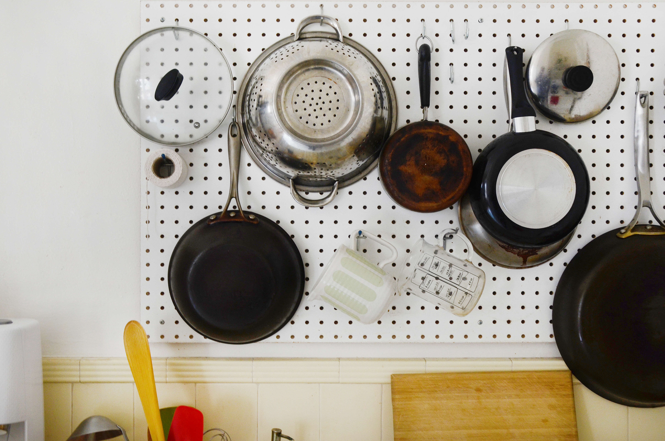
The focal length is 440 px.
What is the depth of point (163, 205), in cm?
79.5
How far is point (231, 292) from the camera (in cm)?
75.4
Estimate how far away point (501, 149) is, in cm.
72.0
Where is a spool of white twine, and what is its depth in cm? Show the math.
Location: (165, 168)
Edges: (147, 158), (184, 179)
Size in the image = √((184 − 147)² + (179 − 158)²) = 43 px
True size ≈ 7.1 cm
Distance from the camera = focal length × true size / size in the image = 440 × 7.1 / 43 = 72.7 cm
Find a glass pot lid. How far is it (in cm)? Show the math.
Location: (173, 85)
Edges: (129, 45), (218, 125)
Size in the image = √((218 − 129)² + (125 − 45)²) = 120 px
True size ≈ 20.3 cm
Distance from the camera = focal length × true size / size in the image = 440 × 20.3 / 120 = 74.4 cm
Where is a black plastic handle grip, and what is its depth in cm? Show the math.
Location: (517, 84)
Edges: (511, 46), (523, 116)
Size in the image = √((523 − 511)² + (116 − 46)²) = 71 px
True size ≈ 12.0 cm
Distance from the camera = focal length × true size / size in the image = 440 × 12.0 / 71 = 74.4 cm
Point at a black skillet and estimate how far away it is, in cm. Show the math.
Location: (236, 272)
Edges: (232, 122), (238, 342)
Size in the image = √((238 − 232)² + (342 − 122)²) = 220 px
True size ≈ 38.3 cm
Distance from the camera = focal length × true size / size in the image = 440 × 38.3 / 220 = 76.6 cm
